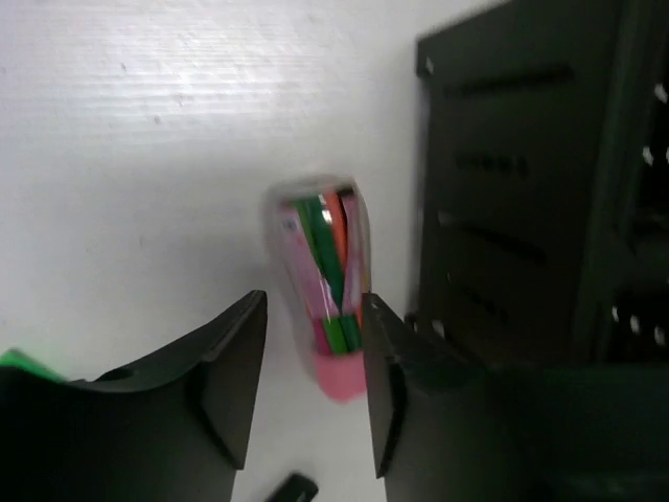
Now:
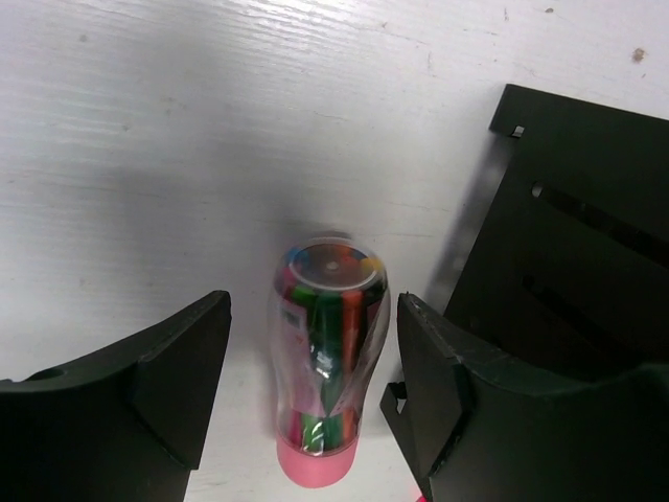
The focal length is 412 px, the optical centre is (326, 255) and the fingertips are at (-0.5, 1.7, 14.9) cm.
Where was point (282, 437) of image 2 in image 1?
[314, 353]
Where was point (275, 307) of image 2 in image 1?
[281, 225]
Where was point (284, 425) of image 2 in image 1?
[311, 339]
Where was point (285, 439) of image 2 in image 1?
[316, 353]
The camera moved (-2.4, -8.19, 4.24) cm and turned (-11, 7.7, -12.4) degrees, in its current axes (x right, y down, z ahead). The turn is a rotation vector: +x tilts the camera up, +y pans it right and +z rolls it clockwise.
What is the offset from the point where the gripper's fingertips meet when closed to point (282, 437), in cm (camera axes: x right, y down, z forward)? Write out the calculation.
Same point in image 1: (314, 353)
Lens distortion: small
Without the rotation = (314, 353) rotated by (11, -7.7, 12.4) degrees = (247, 263)
Disparity in y = 263 - 437 = -174 px
Pixels from centre = 263 - 255 = 8 px
Depth = (focal length * move down - pixels from centre * move ahead) / disparity = (412 * (-8.19) - 8 * 4.24) / (-174) = (-3374.28 - 33.92) / (-174) = -3408.2 / (-174) = 19.6 cm
Right of the camera = (x - centre x) * depth / focal length = (282 - 326) * 19.6 / 412 = -2.1 cm
Down from the camera = (y - centre y) * depth / focal length = (437 - 255) * 19.6 / 412 = 8.7 cm
Offset = (right, down, depth) - fingertips = (-2.1, 8.7, 19.6) - (-0.5, 1.7, 14.9) = (-1.6, 7.0, 4.7) cm
Between the fingers? no
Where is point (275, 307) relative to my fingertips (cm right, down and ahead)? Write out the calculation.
Same point in image 1: (281, 225)
Lens distortion: small
Without the rotation = (281, 225) rotated by (11, -7.7, 12.4) degrees = (238, 126)
Disparity in y = 126 - 307 = -181 px
Pixels from centre = 126 - 255 = -129 px
Depth = (focal length * move down - pixels from centre * move ahead) / disparity = (412 * (-8.19) - (-129) * 4.24) / (-181) = (-3374.28 - (-546.96)) / (-181) = -2827.32 / (-181) = 15.6 cm
Right of the camera = (x - centre x) * depth / focal length = (275 - 326) * 15.6 / 412 = -1.9 cm
Down from the camera = (y - centre y) * depth / focal length = (307 - 255) * 15.6 / 412 = 2.0 cm
Offset = (right, down, depth) - fingertips = (-1.9, 2.0, 15.6) - (-0.5, 1.7, 14.9) = (-1.4, 0.3, 0.7) cm
Between the fingers? yes
